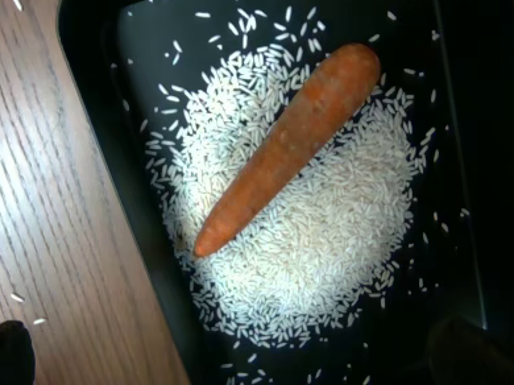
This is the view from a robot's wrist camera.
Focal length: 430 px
Q: After giving the photo a quarter turn to the right, is the gripper below or above the carrot?
A: Above
Q: To centre the carrot, which direction would be productive to pan, left or right?
A: Right
